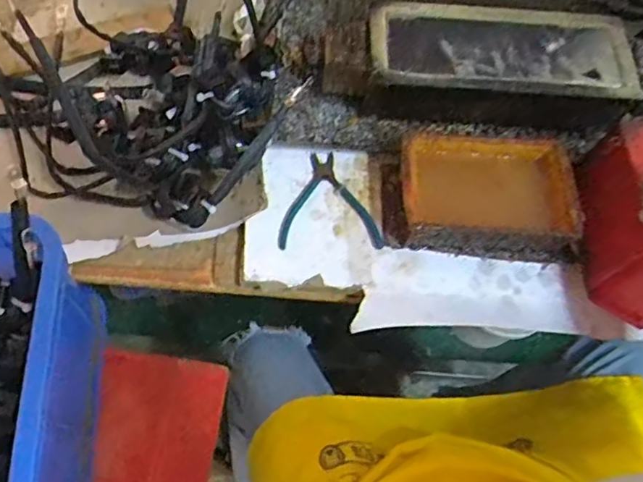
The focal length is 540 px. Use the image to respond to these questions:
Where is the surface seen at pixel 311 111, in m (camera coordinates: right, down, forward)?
(-0.016, -0.183, 0.763)

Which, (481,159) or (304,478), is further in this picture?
(481,159)

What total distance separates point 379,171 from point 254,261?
209 mm

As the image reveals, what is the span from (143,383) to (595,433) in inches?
21.24

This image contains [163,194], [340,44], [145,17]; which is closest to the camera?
[163,194]

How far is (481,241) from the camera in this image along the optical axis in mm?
687

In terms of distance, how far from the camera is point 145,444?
2.038 ft

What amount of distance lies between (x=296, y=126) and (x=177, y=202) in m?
0.215

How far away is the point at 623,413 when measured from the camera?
66.2 centimetres

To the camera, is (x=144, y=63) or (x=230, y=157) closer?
(x=230, y=157)

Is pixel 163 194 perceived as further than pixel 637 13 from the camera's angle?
No

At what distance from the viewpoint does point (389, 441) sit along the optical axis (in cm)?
67.4

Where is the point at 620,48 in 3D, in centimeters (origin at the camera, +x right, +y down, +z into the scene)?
(39.3, -25.6, 74.7)

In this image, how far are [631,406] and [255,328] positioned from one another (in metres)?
0.482

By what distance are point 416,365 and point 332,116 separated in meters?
0.841

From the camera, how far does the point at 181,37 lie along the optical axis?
731 millimetres

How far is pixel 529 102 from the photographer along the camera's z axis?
2.357 ft

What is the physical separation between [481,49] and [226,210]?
0.394m

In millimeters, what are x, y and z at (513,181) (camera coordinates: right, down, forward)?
(235, -74, 684)

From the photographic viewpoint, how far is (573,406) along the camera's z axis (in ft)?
2.235

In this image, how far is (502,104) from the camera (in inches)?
29.55

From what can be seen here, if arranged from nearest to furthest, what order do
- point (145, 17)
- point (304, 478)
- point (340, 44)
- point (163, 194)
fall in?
point (304, 478) → point (163, 194) → point (340, 44) → point (145, 17)

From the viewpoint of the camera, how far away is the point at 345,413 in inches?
27.10
